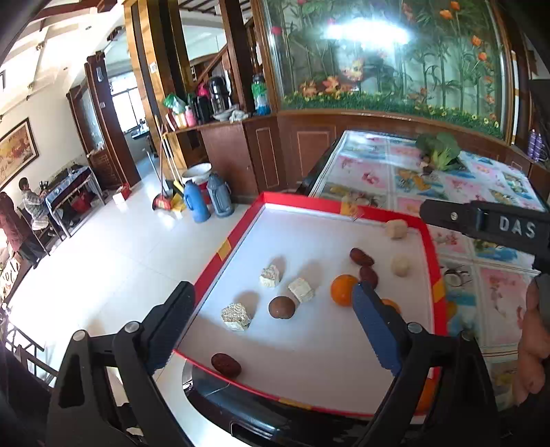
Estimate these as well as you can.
How much is the width of the brown round fruit? [millimeters] -> around 27mm
Checking: how far is the brown round fruit from my camera right now? [millimeters] -> around 190mm
